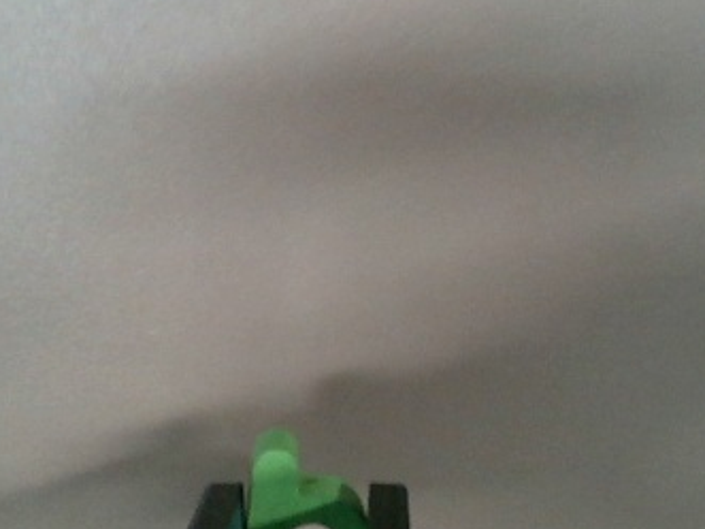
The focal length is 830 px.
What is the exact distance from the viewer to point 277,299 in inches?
7.38

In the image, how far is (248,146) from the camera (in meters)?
0.178

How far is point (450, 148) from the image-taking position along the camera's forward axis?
181 mm

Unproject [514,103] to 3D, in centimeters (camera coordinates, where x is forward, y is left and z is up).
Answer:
(18.0, -3.6, 3.5)

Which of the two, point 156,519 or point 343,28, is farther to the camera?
point 156,519

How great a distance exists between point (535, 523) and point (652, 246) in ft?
0.247

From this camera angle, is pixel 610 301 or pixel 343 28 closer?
pixel 343 28

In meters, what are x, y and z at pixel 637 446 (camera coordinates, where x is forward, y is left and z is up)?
(0.205, -0.071, -0.045)

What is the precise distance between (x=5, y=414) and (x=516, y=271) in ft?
0.399

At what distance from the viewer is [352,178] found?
0.181m

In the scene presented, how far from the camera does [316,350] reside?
0.192 metres

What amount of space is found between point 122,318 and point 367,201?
0.061 metres

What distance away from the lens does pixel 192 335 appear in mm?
188

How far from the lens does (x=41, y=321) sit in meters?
0.185

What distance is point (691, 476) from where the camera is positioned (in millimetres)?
208

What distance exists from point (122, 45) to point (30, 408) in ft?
0.278

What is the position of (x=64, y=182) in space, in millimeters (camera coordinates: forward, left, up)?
(177, 62, 18)

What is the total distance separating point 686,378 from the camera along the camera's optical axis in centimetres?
20.1

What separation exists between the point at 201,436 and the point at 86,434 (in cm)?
2.6

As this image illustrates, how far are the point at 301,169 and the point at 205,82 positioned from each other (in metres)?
0.027
